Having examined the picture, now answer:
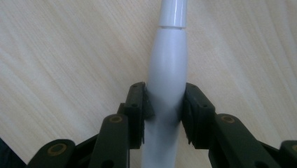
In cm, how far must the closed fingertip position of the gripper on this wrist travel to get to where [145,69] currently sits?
2.7

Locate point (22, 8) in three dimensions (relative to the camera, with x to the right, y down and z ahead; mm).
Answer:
(-95, -57, 115)

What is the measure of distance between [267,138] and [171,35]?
0.482 ft

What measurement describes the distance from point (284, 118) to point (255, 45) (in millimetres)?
77

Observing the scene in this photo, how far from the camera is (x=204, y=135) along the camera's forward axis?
74 mm

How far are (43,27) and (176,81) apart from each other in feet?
0.367

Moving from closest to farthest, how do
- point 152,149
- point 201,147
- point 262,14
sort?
point 201,147
point 152,149
point 262,14

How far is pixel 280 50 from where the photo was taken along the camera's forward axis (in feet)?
0.417

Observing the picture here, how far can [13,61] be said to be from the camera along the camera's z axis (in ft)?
0.406

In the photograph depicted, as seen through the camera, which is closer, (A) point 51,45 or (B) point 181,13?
(B) point 181,13

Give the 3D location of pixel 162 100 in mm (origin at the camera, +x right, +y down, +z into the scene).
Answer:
(8, 9, 86)

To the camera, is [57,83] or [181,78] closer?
[181,78]

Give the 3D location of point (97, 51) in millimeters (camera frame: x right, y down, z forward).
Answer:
(-42, -26, 124)

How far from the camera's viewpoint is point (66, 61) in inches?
4.92

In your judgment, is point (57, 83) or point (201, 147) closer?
point (201, 147)

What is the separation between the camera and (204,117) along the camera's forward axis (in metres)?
0.072

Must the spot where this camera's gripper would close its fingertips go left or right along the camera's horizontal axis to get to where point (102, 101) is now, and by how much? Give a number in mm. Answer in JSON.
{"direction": "left", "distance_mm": 49}

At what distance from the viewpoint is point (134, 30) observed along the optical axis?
0.120m

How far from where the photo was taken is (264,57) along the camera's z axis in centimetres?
12.8

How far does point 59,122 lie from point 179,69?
0.120 meters

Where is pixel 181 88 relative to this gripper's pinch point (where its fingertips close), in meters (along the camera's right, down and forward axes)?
(0.010, -0.004, -0.026)

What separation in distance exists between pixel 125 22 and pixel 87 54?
40 millimetres

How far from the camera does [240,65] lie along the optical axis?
5.08 inches

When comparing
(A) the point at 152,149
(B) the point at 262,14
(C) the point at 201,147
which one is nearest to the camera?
(C) the point at 201,147

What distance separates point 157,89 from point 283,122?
13.8 cm

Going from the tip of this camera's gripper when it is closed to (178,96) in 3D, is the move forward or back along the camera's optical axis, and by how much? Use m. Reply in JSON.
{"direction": "back", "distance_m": 0.026}

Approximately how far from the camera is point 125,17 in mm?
118
